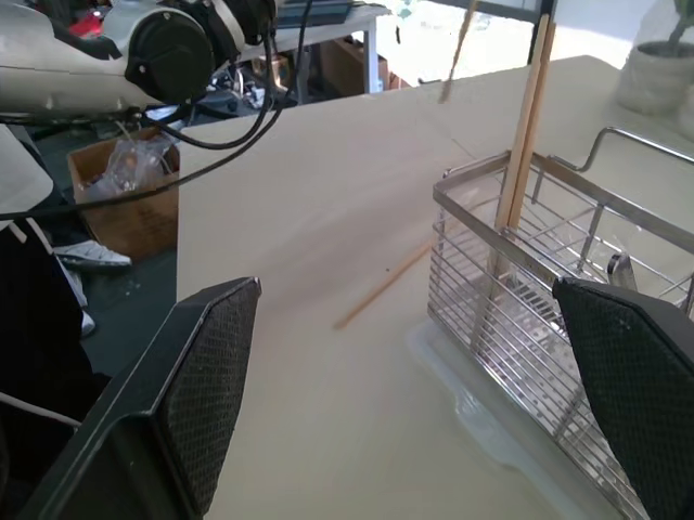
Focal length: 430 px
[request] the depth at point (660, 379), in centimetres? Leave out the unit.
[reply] 6.6
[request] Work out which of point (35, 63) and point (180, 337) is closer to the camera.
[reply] point (180, 337)
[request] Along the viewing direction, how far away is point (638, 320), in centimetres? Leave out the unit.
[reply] 7.2
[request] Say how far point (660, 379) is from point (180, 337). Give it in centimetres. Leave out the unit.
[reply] 7.6
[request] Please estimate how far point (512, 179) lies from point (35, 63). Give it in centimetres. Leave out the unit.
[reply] 32.6
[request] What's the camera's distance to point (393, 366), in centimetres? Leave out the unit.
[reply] 33.8
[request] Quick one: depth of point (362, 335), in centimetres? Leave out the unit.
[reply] 36.3
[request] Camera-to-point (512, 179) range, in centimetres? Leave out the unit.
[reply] 28.6
